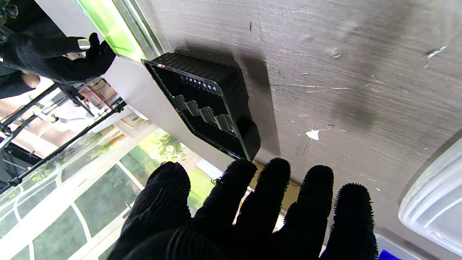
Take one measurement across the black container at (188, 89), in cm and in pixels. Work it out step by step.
Real size ≈ 15.2 cm
Edges: (183, 55), (254, 156)
Size in pixels = √((254 − 183)² + (156 − 55)²) = 123 px
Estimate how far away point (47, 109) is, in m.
2.032
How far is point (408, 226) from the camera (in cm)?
17.6
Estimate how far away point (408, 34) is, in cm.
9.0
